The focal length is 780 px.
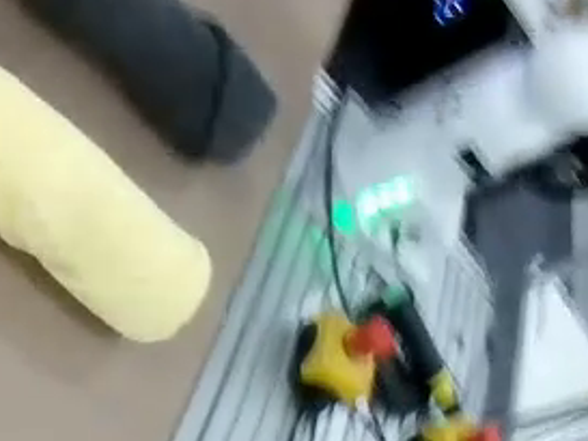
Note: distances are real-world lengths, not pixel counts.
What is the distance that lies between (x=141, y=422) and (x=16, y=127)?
8.12 inches

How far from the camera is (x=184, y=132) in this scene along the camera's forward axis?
58.4 centimetres

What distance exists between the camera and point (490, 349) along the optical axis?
1.19m

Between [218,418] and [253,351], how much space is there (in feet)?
0.30

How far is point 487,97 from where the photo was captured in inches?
35.78

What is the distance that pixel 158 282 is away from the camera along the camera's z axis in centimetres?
45.6

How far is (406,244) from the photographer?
1020mm

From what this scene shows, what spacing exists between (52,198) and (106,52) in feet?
0.55

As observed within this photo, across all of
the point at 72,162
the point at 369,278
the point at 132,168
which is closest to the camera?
the point at 72,162

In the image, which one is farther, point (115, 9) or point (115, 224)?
point (115, 9)

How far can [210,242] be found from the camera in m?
0.60

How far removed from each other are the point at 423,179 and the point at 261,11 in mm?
317

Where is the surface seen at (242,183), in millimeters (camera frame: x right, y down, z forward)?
(-43, -31, 653)

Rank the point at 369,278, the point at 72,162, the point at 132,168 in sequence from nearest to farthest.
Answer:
1. the point at 72,162
2. the point at 132,168
3. the point at 369,278

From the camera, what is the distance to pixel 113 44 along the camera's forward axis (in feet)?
1.78

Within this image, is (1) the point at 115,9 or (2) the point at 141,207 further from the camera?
(1) the point at 115,9

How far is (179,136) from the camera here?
1.927ft

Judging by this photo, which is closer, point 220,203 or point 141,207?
point 141,207

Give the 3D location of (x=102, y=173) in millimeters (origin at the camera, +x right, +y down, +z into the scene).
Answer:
(-111, -28, 445)

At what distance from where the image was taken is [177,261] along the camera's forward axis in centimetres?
46.6

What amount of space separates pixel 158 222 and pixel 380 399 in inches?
21.41

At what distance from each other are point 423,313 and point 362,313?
0.14 m

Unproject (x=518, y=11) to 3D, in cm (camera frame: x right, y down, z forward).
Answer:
(57.8, -52.5, 189.1)
